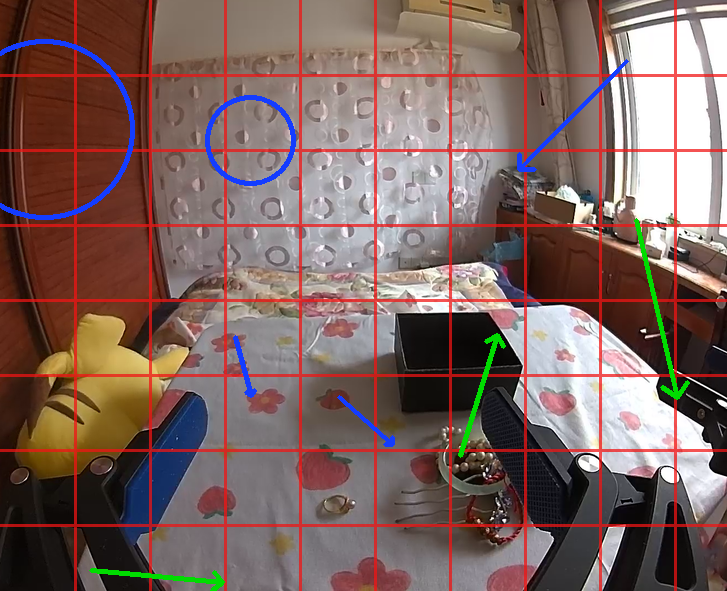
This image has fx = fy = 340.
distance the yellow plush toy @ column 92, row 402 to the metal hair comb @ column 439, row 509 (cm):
58
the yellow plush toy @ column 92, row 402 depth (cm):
43
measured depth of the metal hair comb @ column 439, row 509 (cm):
23
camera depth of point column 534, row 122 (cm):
208
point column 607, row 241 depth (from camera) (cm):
135
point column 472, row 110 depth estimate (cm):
200
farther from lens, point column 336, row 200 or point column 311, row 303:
point column 336, row 200
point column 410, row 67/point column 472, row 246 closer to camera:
point column 410, row 67
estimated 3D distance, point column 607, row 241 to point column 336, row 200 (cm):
163
